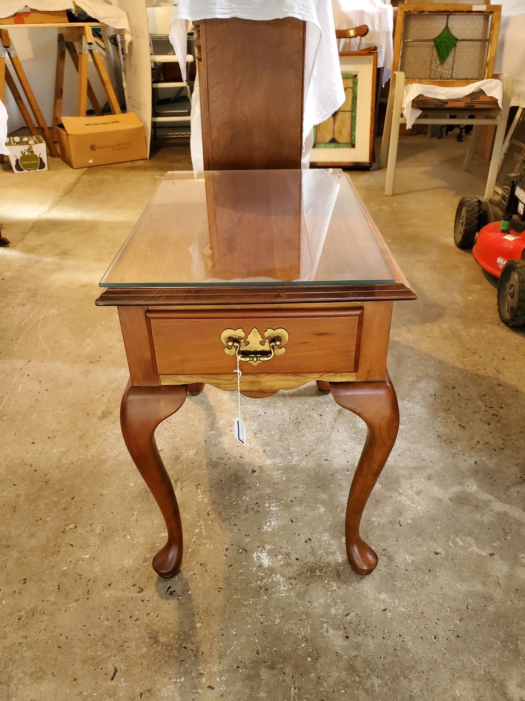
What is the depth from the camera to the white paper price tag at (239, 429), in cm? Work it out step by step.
Edges: (239, 417), (240, 443)
True span across the line of sight ≈ 4.5 cm
Span in pixels = √((240 - 239)² + (443 - 417)²) = 26 px
Focal length ≈ 530 px
Distance = focal length · true span / span in pixels = 530 · 4.5 / 26 = 91.7 cm
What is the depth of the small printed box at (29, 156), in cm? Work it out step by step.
Edges: (8, 154), (47, 154)
True span across the line of sight ≈ 26.8 cm
Span in pixels = 47 - 8 = 39 px
Distance = focal length · true span / span in pixels = 530 · 26.8 / 39 = 364.2 cm
